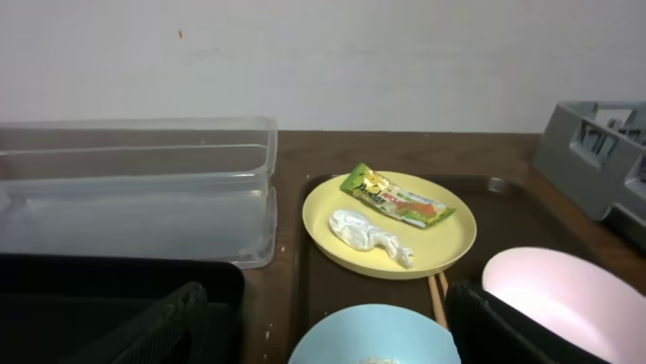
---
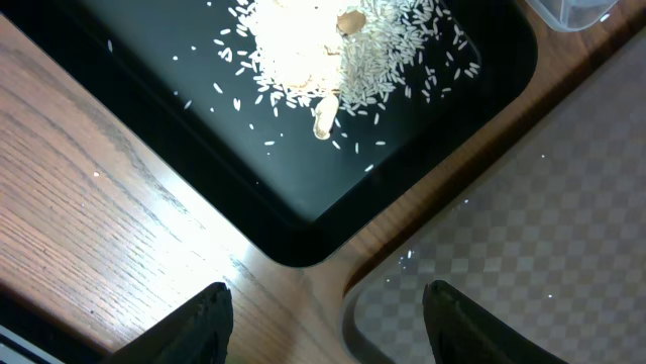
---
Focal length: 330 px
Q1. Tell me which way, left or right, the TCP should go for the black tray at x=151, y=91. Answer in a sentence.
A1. The side of the gripper that the black tray at x=151, y=91 is on is the left.

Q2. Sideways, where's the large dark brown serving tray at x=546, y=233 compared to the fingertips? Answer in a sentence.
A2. The sideways correction needed to align the end effector with the large dark brown serving tray at x=546, y=233 is 6.4 in to the right.

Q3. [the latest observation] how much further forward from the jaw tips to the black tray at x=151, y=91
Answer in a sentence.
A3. For the fingertips to be even with the black tray at x=151, y=91, the arm must advance 5.3 in.

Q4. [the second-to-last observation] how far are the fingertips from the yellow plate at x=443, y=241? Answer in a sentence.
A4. The gap between the jaw tips and the yellow plate at x=443, y=241 is about 11.3 in.

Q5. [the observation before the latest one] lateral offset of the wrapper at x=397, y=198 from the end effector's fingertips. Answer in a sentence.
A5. I need to move sideways to line up with the wrapper at x=397, y=198, and the move is 3.4 in to the right.

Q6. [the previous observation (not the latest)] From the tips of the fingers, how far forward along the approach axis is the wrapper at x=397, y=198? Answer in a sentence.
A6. The axial distance from the jaws to the wrapper at x=397, y=198 is 11.1 in.

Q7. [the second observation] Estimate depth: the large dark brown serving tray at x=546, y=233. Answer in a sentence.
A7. From where the picture was taken, the large dark brown serving tray at x=546, y=233 is about 9.4 in away.

